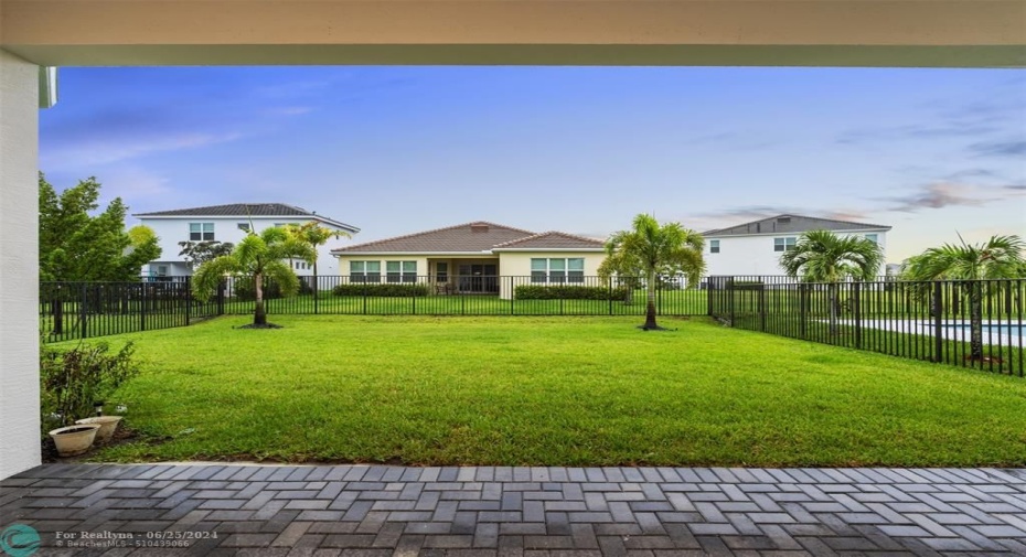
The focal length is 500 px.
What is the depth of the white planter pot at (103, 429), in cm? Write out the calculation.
Opposite edges: (76, 422), (119, 422)
Physical span ≈ 36.4 cm
Span in the image = 119 − 76 = 43 px
Depth = focal length × physical span / span in the image = 500 × 36.4 / 43 = 423.3 cm
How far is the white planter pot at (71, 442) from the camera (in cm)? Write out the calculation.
Opposite edges: (50, 437), (99, 426)
Physical span ≈ 39.1 cm
Span in the image = √((99 − 50)² + (437 − 426)²) = 50 px
Depth = focal length × physical span / span in the image = 500 × 39.1 / 50 = 391.0 cm
